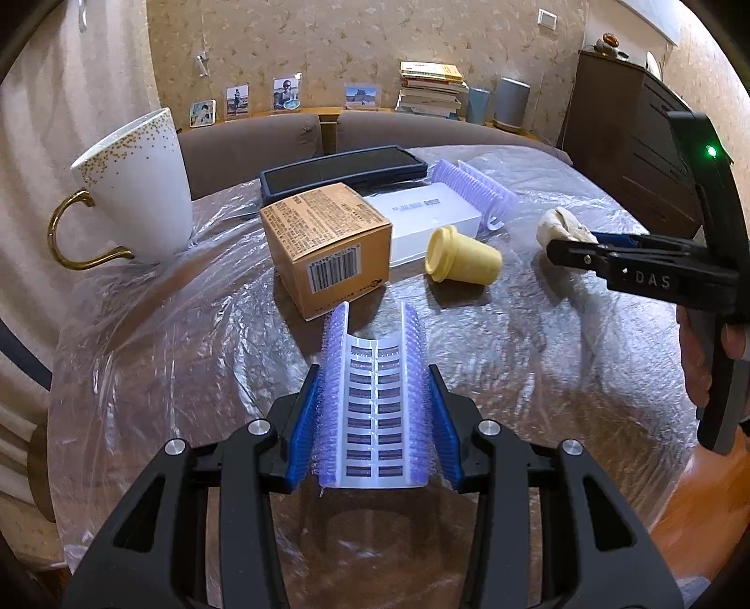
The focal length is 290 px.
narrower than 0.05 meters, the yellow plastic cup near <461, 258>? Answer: Yes.
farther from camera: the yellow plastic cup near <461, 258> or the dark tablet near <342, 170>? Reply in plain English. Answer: The dark tablet is more distant.
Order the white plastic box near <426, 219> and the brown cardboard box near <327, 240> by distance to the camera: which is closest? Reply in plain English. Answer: The brown cardboard box, by the look of it.
